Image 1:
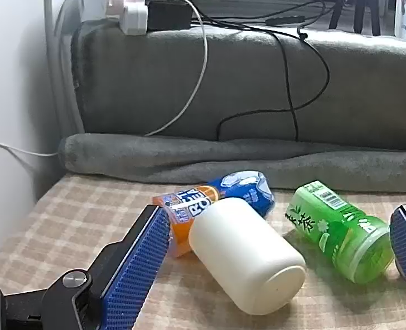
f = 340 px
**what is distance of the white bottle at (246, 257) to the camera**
266mm.

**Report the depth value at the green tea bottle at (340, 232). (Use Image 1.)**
297mm.

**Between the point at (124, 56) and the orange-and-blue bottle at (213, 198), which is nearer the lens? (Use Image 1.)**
The orange-and-blue bottle at (213, 198).

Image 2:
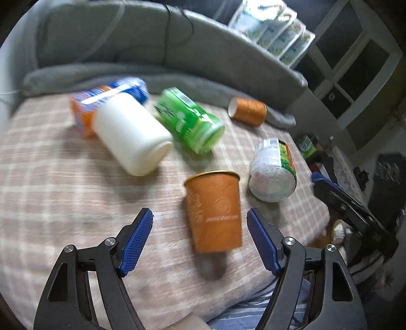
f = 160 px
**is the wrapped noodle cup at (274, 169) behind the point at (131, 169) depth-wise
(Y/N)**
Y.

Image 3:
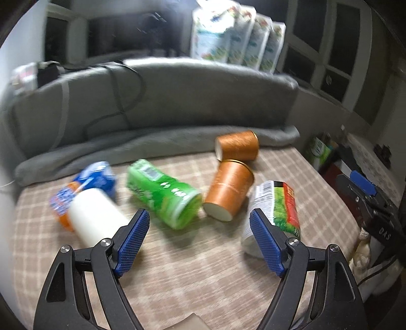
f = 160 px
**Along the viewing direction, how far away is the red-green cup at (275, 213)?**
169mm.

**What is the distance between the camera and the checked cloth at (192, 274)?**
176mm.

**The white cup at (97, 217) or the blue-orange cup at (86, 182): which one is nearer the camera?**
The white cup.

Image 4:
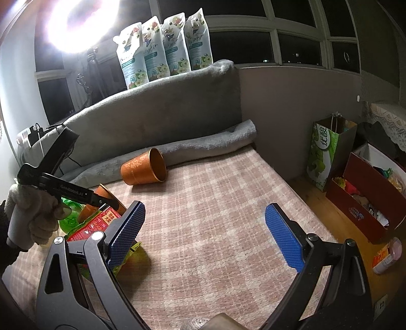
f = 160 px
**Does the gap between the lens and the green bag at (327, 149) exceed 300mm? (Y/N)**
Y.

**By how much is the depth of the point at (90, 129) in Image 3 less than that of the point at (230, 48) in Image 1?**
153mm.

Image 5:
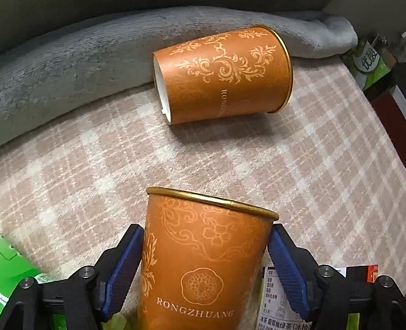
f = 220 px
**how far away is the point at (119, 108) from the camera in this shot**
157mm.

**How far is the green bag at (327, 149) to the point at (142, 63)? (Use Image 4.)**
637mm.

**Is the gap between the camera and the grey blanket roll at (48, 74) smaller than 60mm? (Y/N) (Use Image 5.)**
N.

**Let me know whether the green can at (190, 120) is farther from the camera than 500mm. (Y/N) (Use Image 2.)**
N.

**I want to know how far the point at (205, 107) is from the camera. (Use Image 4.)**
356mm.

